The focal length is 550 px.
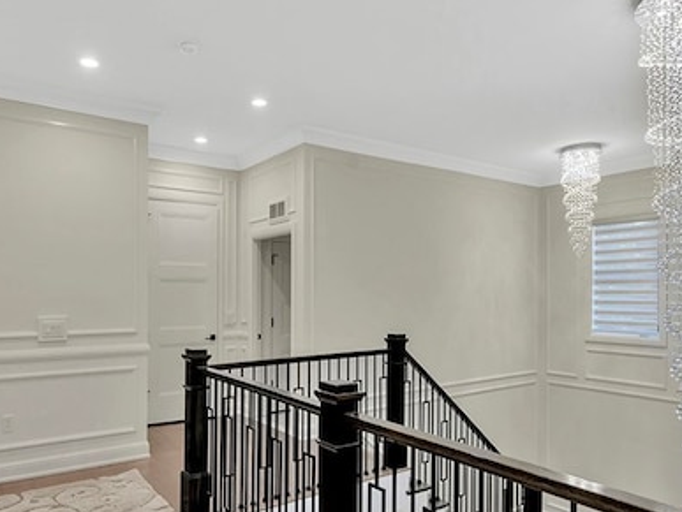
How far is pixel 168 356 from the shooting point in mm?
5555

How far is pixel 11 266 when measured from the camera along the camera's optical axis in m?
3.87

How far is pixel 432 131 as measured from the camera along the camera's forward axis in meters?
5.28

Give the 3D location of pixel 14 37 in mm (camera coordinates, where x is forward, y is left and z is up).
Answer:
(3293, 1957, 1297)

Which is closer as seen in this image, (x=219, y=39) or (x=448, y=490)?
(x=219, y=39)

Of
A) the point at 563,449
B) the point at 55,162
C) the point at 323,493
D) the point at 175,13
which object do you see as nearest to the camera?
the point at 323,493

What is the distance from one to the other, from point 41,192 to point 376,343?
3235 mm

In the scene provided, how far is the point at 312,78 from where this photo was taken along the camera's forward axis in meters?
4.02

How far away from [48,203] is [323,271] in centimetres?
235

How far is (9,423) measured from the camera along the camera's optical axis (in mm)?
3764

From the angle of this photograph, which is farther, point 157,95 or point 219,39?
point 157,95

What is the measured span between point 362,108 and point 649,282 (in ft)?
12.0

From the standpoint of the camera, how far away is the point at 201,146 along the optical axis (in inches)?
223

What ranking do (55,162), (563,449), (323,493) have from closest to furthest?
(323,493)
(55,162)
(563,449)

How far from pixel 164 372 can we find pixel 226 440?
8.34ft

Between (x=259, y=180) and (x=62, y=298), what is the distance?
2410 millimetres

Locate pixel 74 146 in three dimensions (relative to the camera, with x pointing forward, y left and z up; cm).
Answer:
(422, 207, 84)

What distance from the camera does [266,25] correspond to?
10.7 ft

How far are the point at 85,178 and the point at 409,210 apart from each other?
3132 mm

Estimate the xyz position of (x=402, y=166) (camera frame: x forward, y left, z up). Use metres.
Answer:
(5.82, -0.61, 0.90)

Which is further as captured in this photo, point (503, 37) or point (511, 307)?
point (511, 307)

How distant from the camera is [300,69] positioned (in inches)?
152

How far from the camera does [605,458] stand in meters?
6.17
